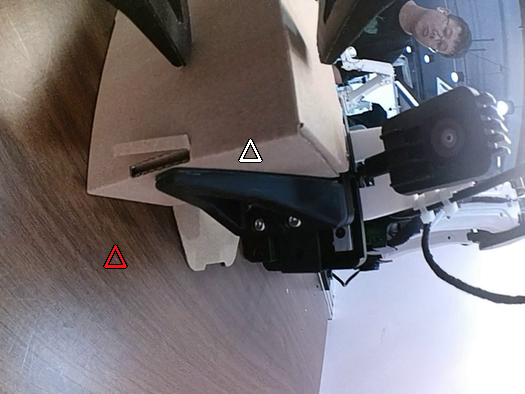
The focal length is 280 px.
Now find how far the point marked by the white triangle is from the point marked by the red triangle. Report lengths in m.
0.108
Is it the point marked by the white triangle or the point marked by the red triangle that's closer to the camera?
point marked by the white triangle
